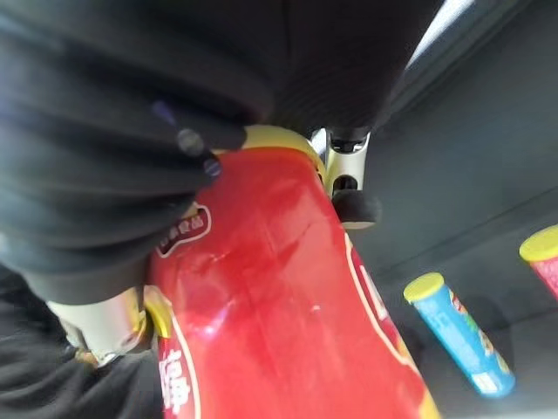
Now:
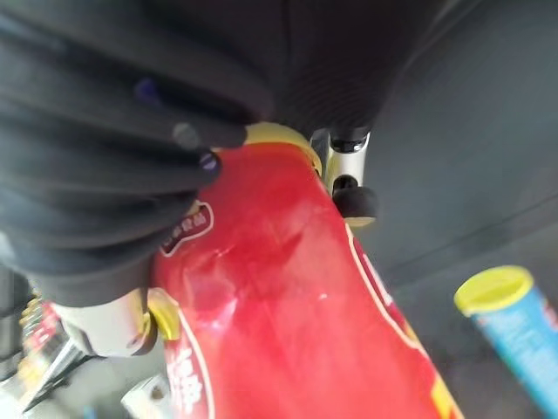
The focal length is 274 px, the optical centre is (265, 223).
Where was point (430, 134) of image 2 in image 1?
[397, 184]
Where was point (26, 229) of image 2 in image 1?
on the gripper
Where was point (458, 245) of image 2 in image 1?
[422, 261]
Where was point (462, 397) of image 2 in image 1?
[426, 372]
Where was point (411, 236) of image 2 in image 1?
[391, 253]
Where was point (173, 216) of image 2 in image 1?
on the gripper
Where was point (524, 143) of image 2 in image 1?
[457, 193]
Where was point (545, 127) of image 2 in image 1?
[470, 183]
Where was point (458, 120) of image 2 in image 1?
[414, 175]
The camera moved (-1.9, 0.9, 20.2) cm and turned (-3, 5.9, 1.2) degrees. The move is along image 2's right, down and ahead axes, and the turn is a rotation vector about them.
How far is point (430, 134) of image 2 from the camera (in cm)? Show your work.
Match in image 1: (397, 184)
Lens distortion: small
Without the rotation = (397, 184) rotated by (3, -5.9, -1.2) degrees = (364, 169)
Parallax in x = 364 - 430 = -66 px
Pixels from centre = 364 - 265 = 99 px
Depth = (focal length × move right - pixels from centre × move ahead) / parallax = (274 × (-1.9) - 99 × 20.2) / (-66) = (-520.6 - 1999.8) / (-66) = -2520.4 / (-66) = 38.2 cm
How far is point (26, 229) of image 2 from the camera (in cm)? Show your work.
Match in image 1: it moves with the camera, so can't triangulate
Depth by eye ≈ 4.9 cm
